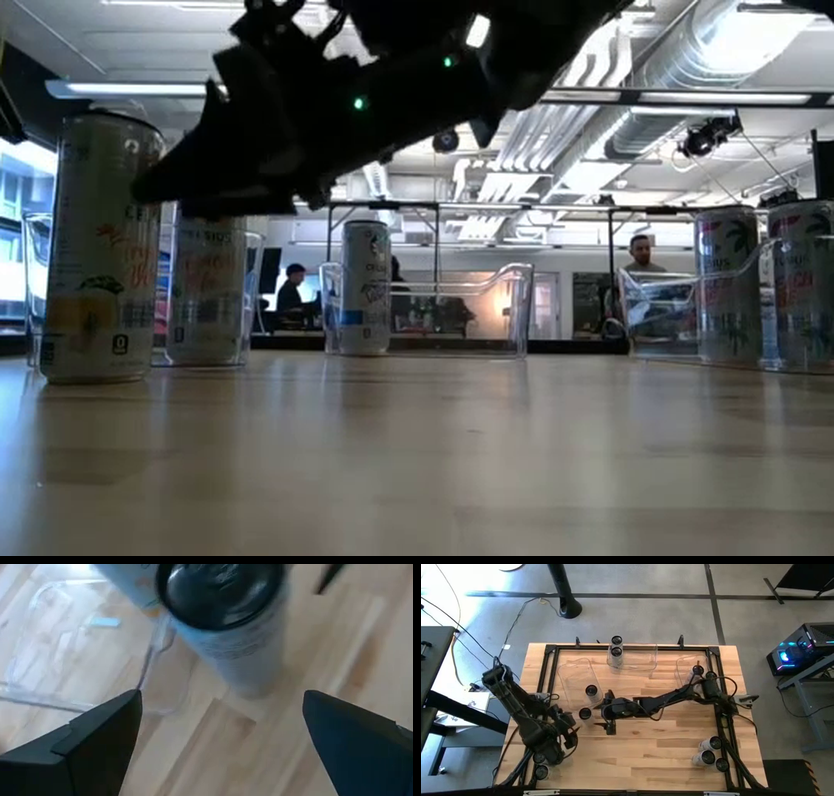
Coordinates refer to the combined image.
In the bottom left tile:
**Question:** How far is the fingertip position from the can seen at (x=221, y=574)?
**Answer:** I'd put it at 52 mm.

